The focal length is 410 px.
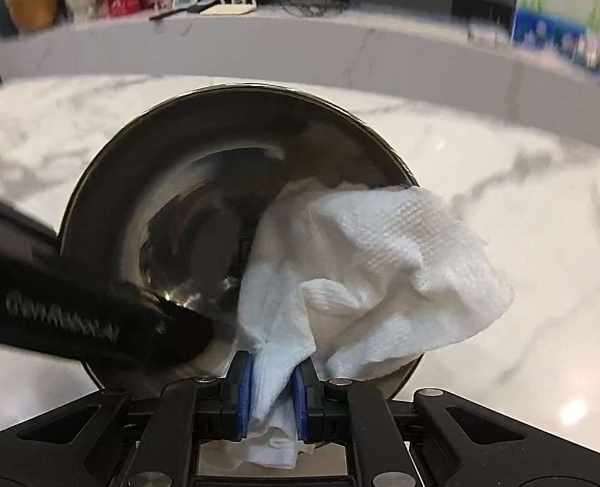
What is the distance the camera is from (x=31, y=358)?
0.185m

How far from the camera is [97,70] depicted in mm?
1652

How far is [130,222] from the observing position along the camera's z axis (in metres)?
0.122

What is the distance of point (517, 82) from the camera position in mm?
1122

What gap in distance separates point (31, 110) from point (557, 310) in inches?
24.43

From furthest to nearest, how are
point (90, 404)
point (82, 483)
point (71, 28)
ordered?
point (71, 28) > point (90, 404) > point (82, 483)

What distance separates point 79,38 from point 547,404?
2.082 m

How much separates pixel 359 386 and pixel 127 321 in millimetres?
68

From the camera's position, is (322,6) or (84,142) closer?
(84,142)

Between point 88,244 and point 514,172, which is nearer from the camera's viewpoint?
point 88,244

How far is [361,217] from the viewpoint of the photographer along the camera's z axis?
114mm

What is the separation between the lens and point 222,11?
1.373 metres

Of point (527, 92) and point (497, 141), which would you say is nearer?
point (497, 141)

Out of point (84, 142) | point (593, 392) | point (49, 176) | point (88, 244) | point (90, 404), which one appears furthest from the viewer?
point (84, 142)

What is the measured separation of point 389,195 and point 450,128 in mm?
318

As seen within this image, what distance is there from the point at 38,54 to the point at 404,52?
1.811m

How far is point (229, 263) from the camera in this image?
0.142m

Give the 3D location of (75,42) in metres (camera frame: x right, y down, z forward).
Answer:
(-1.039, -0.968, 1.591)

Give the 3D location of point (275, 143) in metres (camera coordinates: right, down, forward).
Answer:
(-0.007, -0.030, 0.124)

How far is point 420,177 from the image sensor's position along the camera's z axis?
315mm

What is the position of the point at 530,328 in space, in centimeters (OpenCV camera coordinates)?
(13.0, 4.6, 20.4)

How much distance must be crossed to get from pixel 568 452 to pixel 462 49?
4.397 ft

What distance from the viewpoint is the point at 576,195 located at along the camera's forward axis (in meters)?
0.309
